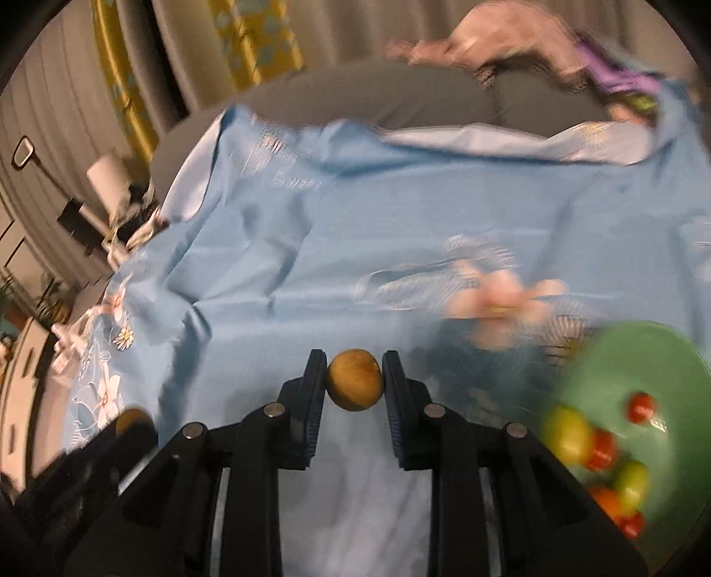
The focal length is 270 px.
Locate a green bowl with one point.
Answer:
(667, 355)

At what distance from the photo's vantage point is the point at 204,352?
0.261m

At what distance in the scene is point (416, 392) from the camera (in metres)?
0.090

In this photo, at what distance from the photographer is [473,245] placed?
27.0cm

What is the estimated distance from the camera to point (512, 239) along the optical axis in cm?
26.5

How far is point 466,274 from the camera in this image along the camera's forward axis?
21.6 cm

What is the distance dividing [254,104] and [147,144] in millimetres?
798

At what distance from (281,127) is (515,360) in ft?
1.402

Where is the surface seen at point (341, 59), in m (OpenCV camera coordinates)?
(-0.047, -0.719, 0.622)

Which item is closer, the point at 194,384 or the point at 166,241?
the point at 194,384

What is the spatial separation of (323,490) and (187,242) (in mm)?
420

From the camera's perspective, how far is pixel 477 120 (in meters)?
0.366

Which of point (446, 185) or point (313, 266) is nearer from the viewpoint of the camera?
point (313, 266)

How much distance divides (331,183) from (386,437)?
1.299 ft

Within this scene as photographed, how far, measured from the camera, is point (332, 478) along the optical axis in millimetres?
165

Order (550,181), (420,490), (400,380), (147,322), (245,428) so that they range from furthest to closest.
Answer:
(550,181) > (147,322) > (420,490) > (400,380) > (245,428)

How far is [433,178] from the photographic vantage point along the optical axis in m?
0.391

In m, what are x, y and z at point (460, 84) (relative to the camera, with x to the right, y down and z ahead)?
(0.178, -0.356, 0.345)
